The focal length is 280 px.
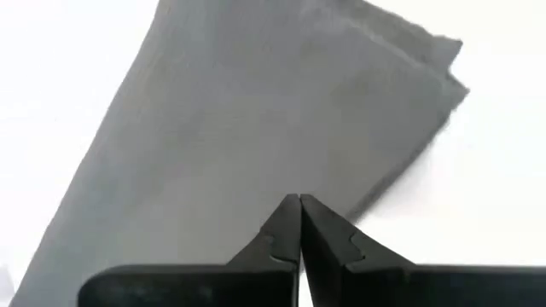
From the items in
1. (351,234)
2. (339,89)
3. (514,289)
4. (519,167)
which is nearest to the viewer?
(514,289)

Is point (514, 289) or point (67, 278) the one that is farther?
point (67, 278)

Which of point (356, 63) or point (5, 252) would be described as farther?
point (5, 252)

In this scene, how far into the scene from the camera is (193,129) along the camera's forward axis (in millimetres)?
202

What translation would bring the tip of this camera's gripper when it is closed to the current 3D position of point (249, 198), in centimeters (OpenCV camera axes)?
(-2.7, 1.1, 8.2)

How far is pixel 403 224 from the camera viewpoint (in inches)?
5.69

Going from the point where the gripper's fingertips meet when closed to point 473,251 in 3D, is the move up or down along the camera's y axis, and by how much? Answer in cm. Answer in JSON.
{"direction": "down", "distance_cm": 2.8}

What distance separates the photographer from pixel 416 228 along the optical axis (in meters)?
0.14

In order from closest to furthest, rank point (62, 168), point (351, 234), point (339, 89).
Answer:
point (351, 234), point (339, 89), point (62, 168)

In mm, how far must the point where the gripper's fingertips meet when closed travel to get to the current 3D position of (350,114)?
74

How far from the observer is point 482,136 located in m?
0.13

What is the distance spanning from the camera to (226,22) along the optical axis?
181 mm

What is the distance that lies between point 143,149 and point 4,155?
0.21 meters

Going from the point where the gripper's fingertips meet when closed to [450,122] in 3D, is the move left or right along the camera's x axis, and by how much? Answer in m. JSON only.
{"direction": "right", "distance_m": 0.075}

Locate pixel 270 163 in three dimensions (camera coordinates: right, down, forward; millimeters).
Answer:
(-2, 5, 183)

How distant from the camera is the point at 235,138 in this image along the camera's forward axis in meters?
0.19

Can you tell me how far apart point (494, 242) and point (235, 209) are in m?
0.15

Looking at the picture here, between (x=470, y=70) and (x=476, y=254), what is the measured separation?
0.09 meters

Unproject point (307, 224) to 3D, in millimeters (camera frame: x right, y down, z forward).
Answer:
(10, 21, 83)

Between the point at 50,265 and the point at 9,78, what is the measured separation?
20.1 centimetres

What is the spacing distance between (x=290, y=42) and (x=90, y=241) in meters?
0.25

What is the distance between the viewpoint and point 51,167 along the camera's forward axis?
0.888 ft

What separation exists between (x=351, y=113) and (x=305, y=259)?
9.8cm

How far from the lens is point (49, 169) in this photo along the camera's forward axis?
0.893ft

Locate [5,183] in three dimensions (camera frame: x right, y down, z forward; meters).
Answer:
(-0.304, 0.032, 0.309)

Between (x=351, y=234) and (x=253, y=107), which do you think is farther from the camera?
(x=253, y=107)

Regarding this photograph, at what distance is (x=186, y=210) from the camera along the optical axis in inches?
8.37
